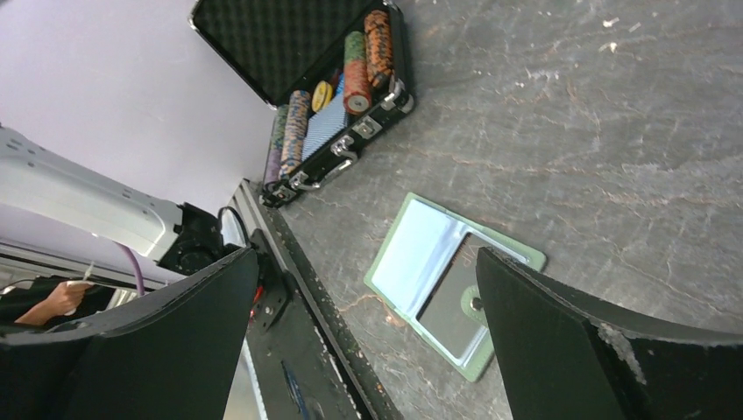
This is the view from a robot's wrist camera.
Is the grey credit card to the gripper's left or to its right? Right, no doubt.
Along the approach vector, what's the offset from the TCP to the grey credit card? Approx. 4.0 centimeters.
